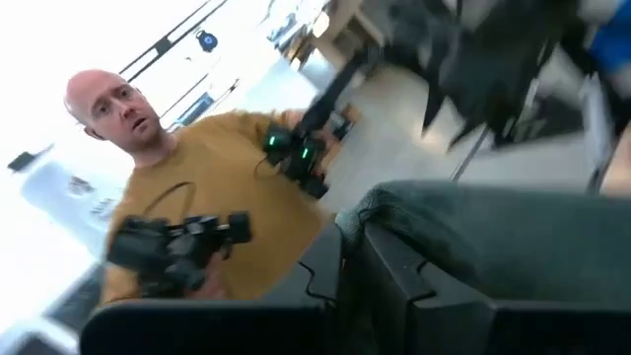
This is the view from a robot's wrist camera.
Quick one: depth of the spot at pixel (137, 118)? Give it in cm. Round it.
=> 79 cm
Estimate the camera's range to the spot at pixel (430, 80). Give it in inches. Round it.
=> 13 in
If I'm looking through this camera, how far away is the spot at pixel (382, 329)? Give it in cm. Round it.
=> 8 cm
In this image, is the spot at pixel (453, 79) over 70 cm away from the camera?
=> no
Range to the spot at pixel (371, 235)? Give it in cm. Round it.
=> 9 cm
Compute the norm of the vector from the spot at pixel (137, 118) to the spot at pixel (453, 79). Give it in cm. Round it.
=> 75 cm
